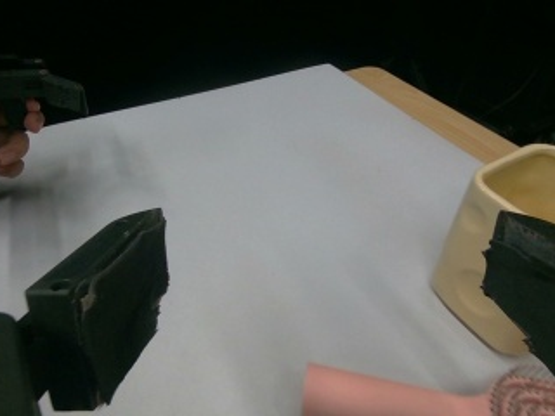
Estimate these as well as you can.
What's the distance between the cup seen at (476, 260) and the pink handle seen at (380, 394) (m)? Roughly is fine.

~0.10 metres

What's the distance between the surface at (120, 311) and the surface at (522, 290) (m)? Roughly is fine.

~0.08 metres

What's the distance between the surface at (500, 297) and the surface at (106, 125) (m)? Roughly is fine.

~0.49 metres

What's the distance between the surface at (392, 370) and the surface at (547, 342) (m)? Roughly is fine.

~0.19 metres

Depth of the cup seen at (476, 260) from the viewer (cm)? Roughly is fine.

~23 centimetres

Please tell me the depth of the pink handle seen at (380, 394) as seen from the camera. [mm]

~208 millimetres

